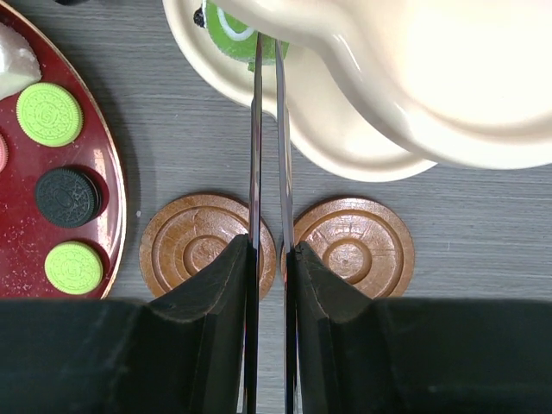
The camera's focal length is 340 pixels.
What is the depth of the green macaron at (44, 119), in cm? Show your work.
Real span ≈ 4.5 cm
Edge pixels: (28, 136), (70, 93)
Span in pixels = √((70 − 28)² + (136 − 93)²) = 60 px
Distance = focal length × real span ÷ span in pixels = 340 × 4.5 ÷ 60 = 25.5 cm
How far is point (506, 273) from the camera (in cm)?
28.9
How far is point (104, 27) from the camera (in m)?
0.238
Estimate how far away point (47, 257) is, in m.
0.263
